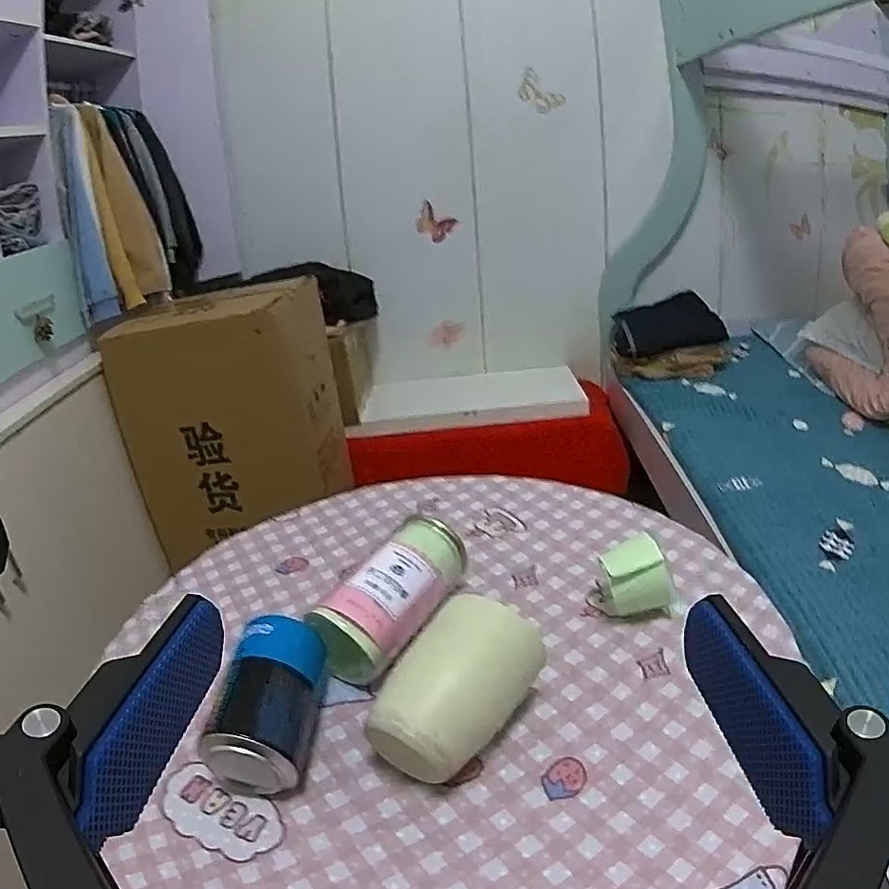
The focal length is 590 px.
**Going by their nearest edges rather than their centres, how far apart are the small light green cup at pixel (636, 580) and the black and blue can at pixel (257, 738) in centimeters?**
20.5 centimeters

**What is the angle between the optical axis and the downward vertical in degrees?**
64 degrees

